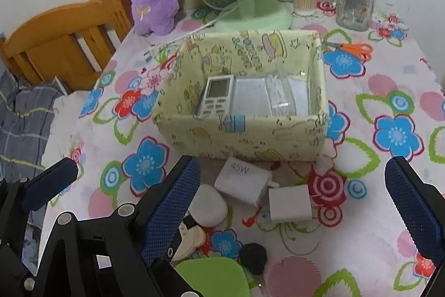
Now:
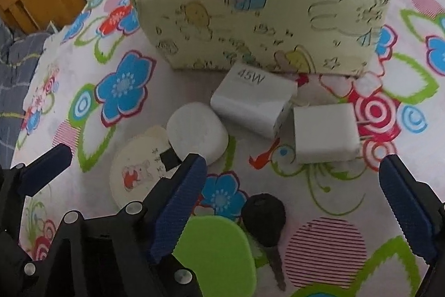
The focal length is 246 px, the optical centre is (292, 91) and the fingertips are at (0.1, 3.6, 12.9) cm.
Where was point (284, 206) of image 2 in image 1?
[266, 250]
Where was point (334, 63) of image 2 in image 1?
[296, 156]
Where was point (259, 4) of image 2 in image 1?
[241, 130]
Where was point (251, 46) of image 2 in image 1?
[238, 149]
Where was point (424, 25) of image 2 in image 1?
[376, 106]
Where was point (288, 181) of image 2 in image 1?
[268, 234]
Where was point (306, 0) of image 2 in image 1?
[270, 128]
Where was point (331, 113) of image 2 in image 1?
[292, 192]
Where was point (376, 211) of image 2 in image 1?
[327, 252]
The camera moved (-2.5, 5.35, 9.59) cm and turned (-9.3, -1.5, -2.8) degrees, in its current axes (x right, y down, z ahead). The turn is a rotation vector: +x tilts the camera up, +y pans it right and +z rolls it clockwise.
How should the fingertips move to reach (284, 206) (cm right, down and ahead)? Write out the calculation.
Match in image 1: (266, 250)
Lens distortion: too large to triangulate
Depth ≈ 16.2 cm
Right of the camera ≈ -0.6 cm
Down from the camera ≈ 8.2 cm
From the fingertips = (right, down, depth) − fingertips = (-0.6, 8.2, 16.2) − (0.1, 3.6, 12.9) = (-0.7, 4.6, 3.3) cm
Between the fingers? no
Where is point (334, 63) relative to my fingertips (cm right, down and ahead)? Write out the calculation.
Match in image 1: (296, 156)
Lens distortion: small
Corrected for the turn = (296, 156) rotated by (9.3, 1.5, 2.8) degrees = (300, 115)
Parallax in y = 115 − 63 = 52 px
Pixels from centre = 115 − 91 = 24 px
Depth = (focal length × move down − pixels from centre × move ahead) ÷ parallax = (246 × 5.35 − 24 × 9.59) ÷ 52 = (1316.1 − 230.16) ÷ 52 = 1085.94 ÷ 52 = 20.9 cm
Right of the camera = (x − centre x) × depth ÷ focal length = (334 − 292) × 20.9 ÷ 246 = 3.6 cm
Down from the camera = (y − centre y) × depth ÷ focal length = (63 − 91) × 20.9 ÷ 246 = -2.4 cm
From the fingertips = (right, down, depth) − fingertips = (3.6, -2.4, 20.9) − (0.1, 3.6, 12.9) = (3.5, -6.0, 8.0) cm
Between the fingers? no
